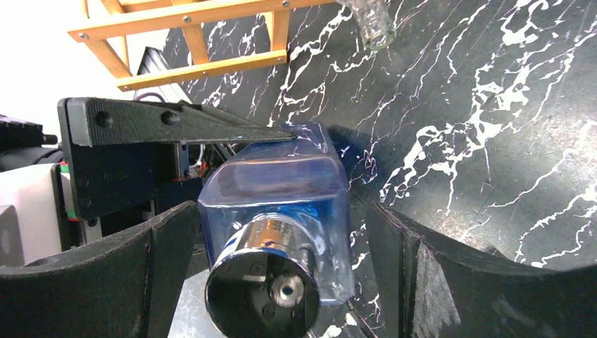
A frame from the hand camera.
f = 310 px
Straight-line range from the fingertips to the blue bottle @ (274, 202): 0.020 m.
